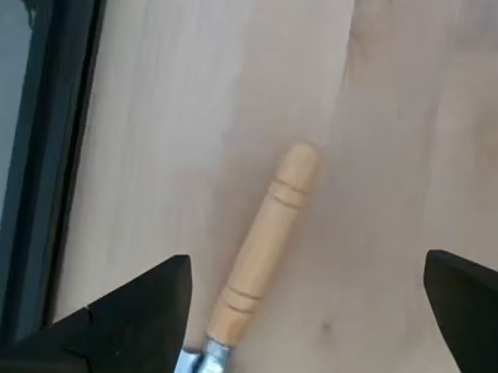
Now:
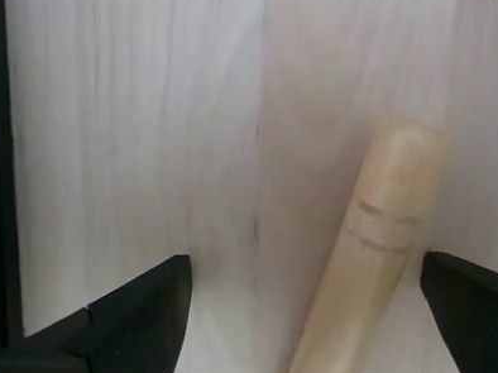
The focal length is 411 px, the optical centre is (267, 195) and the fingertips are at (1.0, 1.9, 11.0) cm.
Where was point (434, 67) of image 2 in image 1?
[325, 118]
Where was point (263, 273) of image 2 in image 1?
[218, 229]
